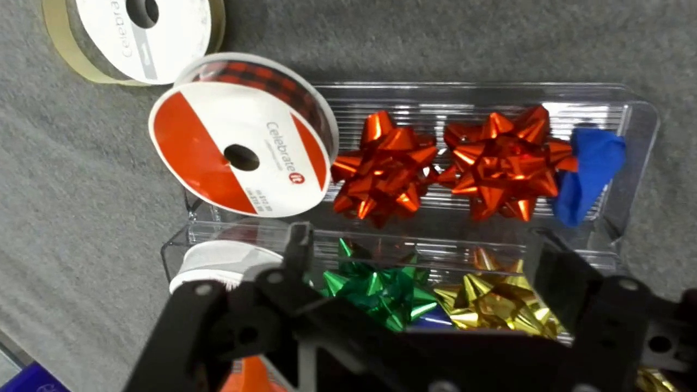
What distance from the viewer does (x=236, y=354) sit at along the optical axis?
0.112m

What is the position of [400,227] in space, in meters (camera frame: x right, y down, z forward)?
(0.035, 0.020, 0.264)

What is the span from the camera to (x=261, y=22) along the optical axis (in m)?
0.227

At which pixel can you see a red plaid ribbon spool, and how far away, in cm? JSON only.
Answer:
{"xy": [245, 136], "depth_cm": 20.1}

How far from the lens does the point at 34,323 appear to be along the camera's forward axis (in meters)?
0.397

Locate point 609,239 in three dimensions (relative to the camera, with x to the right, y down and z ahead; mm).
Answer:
(162, 26, 248)

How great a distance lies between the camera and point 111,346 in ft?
1.282

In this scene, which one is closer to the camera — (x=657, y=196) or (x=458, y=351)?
(x=458, y=351)

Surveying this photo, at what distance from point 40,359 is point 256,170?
1.268 ft

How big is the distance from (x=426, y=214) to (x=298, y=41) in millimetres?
131

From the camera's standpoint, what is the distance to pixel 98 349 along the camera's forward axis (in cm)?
39.6

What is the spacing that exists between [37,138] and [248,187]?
189 millimetres

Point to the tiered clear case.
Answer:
(480,89)

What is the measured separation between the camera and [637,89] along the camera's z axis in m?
0.209

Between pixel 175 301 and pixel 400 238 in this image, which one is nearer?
pixel 175 301

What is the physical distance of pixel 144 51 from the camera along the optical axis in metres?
0.232

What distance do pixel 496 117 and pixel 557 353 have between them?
0.455ft

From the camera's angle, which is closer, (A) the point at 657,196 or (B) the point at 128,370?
(A) the point at 657,196

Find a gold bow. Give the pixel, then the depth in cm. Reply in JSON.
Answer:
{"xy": [496, 299], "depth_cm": 20.3}

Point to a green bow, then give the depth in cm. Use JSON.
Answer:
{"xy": [381, 289], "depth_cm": 21.4}

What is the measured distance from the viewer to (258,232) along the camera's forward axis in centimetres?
23.8
